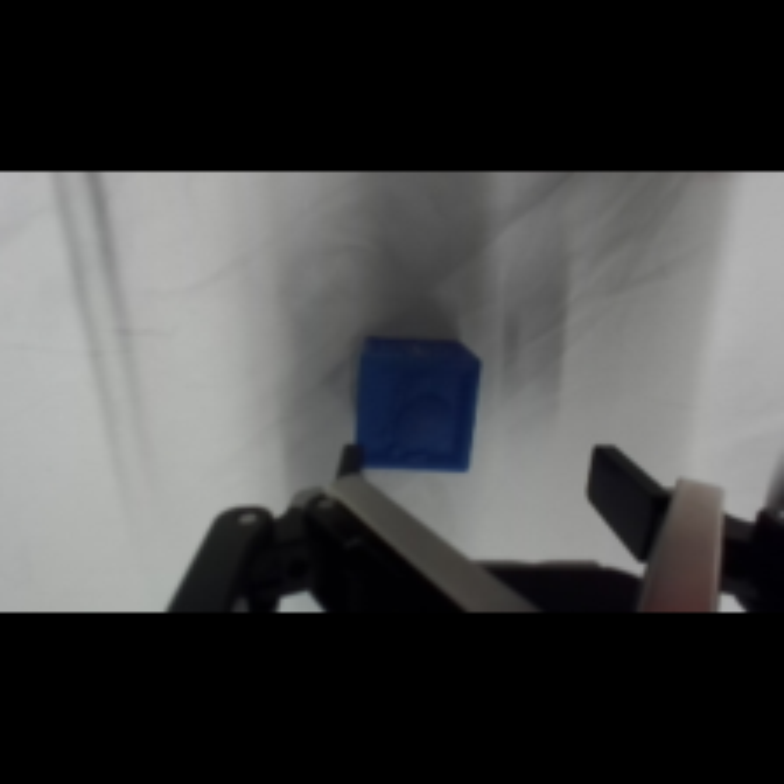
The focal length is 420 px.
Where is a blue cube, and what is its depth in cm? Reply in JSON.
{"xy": [418, 404], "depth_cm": 19.5}
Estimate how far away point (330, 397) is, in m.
0.24
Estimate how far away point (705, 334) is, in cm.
24.1
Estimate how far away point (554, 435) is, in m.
0.25
